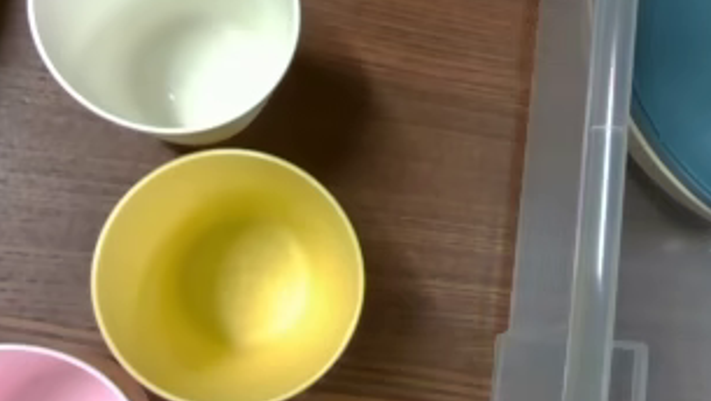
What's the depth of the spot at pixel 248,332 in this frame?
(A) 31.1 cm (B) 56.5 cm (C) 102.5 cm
(A) 31.1 cm

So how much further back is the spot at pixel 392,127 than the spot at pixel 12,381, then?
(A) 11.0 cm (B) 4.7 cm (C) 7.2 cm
(C) 7.2 cm

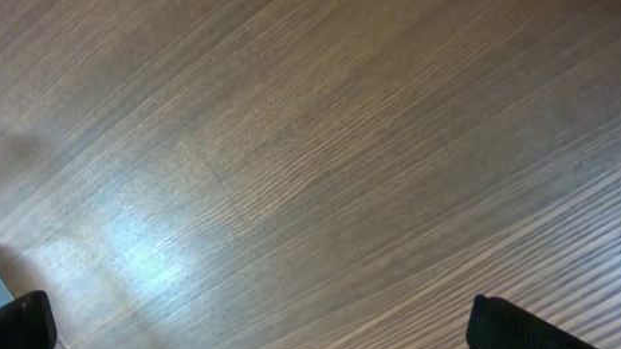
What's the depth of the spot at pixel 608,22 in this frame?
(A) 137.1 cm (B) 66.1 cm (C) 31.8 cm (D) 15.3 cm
(C) 31.8 cm

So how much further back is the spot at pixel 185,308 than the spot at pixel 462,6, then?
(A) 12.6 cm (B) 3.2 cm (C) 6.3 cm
(C) 6.3 cm

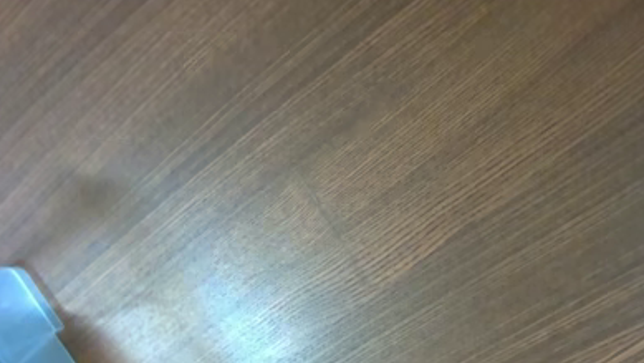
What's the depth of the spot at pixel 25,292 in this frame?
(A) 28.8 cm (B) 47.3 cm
(B) 47.3 cm

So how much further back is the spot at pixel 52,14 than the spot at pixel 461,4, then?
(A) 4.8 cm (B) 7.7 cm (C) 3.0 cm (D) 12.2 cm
(D) 12.2 cm

